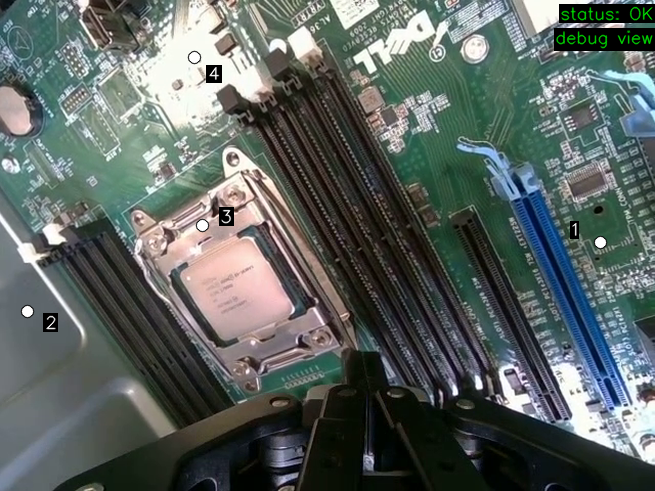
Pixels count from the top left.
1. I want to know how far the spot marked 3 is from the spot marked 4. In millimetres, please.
64 mm or so.
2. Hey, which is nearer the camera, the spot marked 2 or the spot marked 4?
The spot marked 4, I think.
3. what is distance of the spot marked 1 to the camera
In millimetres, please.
135 mm from the camera.
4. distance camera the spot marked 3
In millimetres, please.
It's about 165 mm away.
